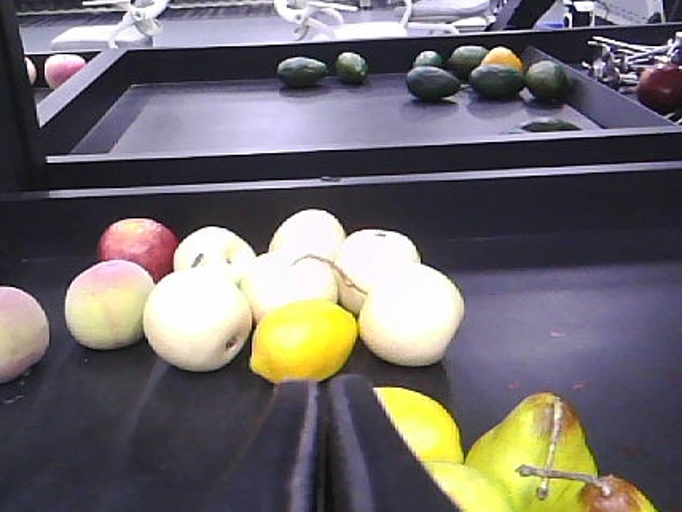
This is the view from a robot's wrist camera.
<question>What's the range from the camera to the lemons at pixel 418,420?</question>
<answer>48.7 cm</answer>
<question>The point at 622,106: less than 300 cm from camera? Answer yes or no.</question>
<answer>yes</answer>
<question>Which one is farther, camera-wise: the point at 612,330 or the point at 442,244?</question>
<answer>the point at 442,244</answer>
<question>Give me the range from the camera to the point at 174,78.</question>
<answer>160.9 cm</answer>
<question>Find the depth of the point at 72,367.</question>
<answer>65.9 cm</answer>
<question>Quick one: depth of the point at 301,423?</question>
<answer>10.0 cm</answer>
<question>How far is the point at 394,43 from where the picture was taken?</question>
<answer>160.9 cm</answer>
